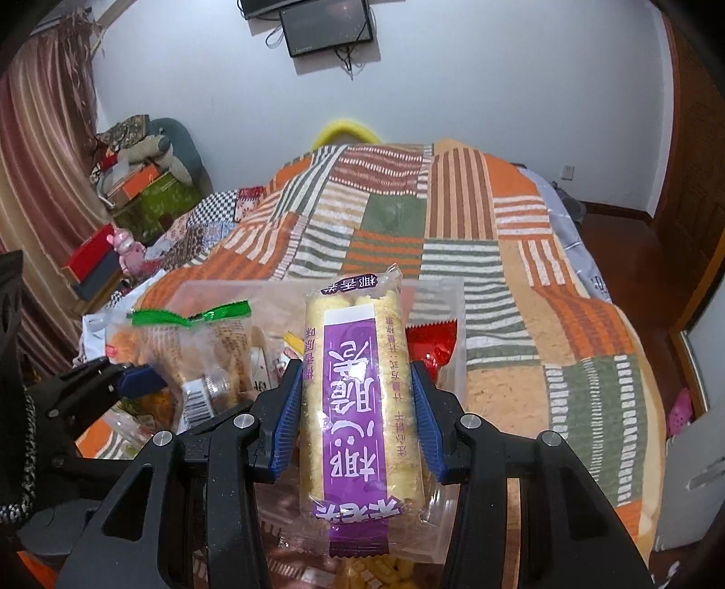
Please tell me the depth of point (552, 156) as seen from the camera.
Approx. 110.7 cm.
What's the depth of point (366, 453) in this frame?
Approx. 8.4 cm.
Point (321, 74) or point (513, 240), farther from camera?
Point (321, 74).
